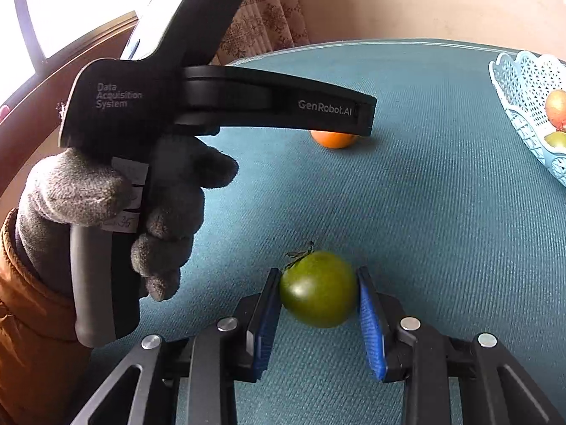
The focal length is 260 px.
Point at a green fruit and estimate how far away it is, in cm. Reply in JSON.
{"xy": [319, 287], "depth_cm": 10.1}
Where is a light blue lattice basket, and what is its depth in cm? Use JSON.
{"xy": [523, 83], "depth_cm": 17.9}
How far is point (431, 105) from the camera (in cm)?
22.9
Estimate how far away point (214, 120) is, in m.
0.075
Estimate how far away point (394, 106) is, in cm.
23.9
